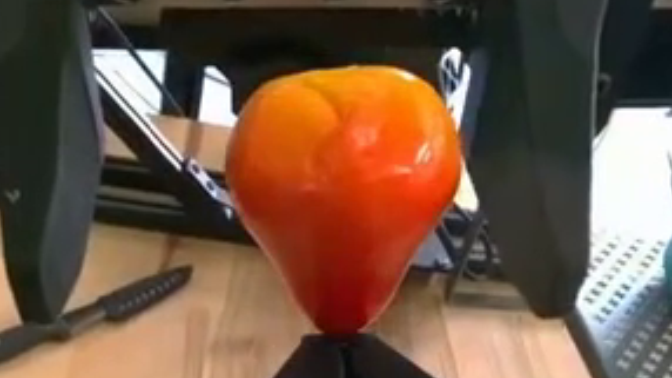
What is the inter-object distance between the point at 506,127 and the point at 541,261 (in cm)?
2.8

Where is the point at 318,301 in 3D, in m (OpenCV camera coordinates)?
(-0.003, 0.015, 0.102)

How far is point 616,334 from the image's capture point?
429 millimetres

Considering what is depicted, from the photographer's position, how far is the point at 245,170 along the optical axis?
98 mm

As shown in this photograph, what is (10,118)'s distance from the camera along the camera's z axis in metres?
0.103

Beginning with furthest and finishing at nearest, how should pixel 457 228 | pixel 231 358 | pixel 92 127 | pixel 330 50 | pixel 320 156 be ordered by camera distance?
pixel 457 228
pixel 231 358
pixel 330 50
pixel 92 127
pixel 320 156

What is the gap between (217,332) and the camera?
548mm

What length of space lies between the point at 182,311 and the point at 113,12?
17.06 inches

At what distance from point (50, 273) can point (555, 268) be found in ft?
0.208

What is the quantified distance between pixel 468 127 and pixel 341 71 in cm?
5.3

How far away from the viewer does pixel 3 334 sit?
48.7 cm

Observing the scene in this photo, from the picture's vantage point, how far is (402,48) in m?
0.166

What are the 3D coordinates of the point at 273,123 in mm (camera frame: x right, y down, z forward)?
(-8, -8, 96)

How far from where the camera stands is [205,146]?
74.8 cm

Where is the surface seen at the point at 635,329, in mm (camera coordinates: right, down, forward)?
(167, 80, 437)

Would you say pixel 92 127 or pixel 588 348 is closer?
pixel 92 127

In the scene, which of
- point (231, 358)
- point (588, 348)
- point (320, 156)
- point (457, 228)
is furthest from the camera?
point (457, 228)

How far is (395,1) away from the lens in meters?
0.153

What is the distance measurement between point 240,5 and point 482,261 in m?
0.543

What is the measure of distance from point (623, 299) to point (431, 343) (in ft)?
0.568

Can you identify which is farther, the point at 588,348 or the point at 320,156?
the point at 588,348

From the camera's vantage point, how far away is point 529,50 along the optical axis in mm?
116

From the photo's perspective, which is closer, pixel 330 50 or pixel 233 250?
pixel 330 50
